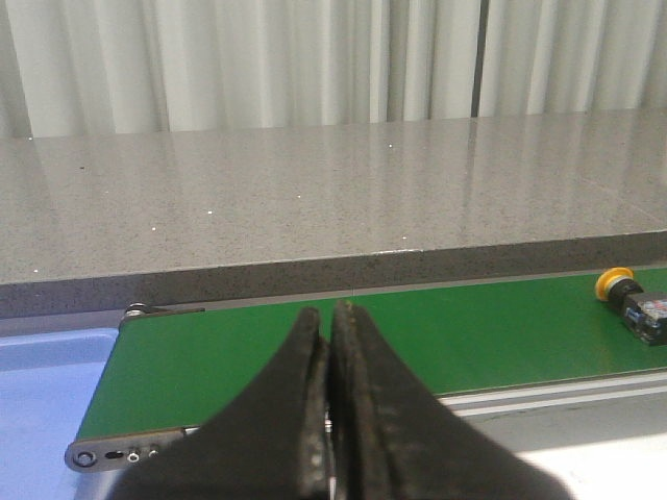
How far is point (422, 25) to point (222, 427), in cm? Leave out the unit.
111.3

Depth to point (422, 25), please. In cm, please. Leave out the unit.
106.9

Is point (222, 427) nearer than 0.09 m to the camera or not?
yes

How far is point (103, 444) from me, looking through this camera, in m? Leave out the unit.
0.360

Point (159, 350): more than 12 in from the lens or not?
yes

